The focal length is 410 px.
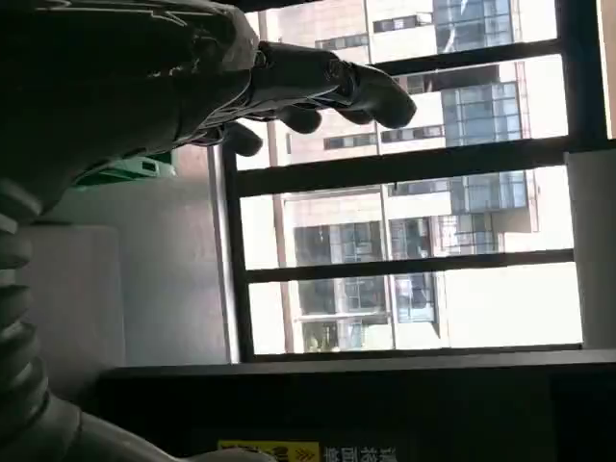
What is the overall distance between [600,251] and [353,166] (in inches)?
55.71

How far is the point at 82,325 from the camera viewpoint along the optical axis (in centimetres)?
38.2

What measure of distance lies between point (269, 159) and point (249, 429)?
2.57 meters

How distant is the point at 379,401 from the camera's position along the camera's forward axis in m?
0.34

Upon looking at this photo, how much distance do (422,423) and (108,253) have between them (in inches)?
13.65

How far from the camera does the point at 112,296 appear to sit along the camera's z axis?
17.06 inches

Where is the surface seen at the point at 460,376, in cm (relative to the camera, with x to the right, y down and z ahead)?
(12.1, 11.6, 32.4)

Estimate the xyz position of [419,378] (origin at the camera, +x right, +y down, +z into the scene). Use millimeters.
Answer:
(90, 119, 330)

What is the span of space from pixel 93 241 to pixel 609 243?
6.918ft

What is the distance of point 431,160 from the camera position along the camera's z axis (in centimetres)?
252.5

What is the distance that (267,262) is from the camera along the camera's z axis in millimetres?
2847

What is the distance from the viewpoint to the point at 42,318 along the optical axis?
33.5 centimetres

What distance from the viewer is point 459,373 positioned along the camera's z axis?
0.33 metres

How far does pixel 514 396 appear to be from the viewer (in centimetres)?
31.2

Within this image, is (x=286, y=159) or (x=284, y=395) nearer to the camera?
(x=284, y=395)

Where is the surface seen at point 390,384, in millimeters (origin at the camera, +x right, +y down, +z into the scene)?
(67, 126, 335)

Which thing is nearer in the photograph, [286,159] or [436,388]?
[436,388]

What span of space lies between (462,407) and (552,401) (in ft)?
0.22

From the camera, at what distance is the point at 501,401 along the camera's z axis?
1.034ft

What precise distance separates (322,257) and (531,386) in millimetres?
2466

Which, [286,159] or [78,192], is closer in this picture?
[78,192]
